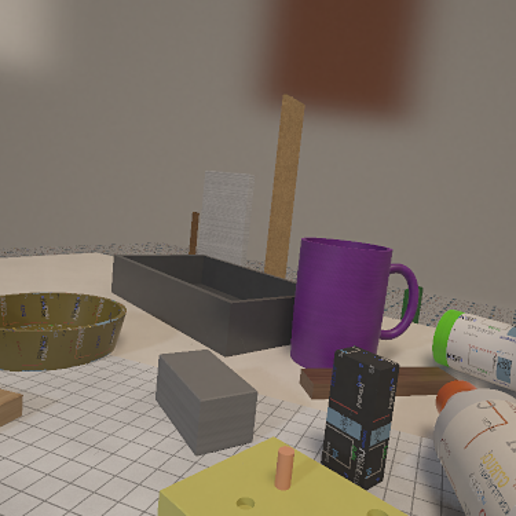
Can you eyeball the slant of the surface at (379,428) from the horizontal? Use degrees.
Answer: Approximately 89°
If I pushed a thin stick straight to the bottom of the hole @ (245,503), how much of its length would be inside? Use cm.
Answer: Approximately 0.3 centimetres
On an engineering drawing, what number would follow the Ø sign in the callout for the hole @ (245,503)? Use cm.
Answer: Approximately 0.7 centimetres
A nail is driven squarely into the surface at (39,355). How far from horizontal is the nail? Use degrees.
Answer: Approximately 13°
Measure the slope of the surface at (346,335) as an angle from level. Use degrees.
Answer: Approximately 88°
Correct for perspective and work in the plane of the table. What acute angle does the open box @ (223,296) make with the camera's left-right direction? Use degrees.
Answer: Approximately 52°
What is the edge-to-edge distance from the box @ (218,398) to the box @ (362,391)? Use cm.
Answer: Approximately 4.3 centimetres
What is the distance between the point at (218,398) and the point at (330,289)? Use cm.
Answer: Approximately 15.9 centimetres
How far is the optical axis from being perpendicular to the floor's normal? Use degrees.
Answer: Approximately 8°
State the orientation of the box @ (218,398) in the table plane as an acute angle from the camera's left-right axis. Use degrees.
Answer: Approximately 61°
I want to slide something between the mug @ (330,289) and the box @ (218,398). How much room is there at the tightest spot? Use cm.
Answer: Approximately 10.2 centimetres
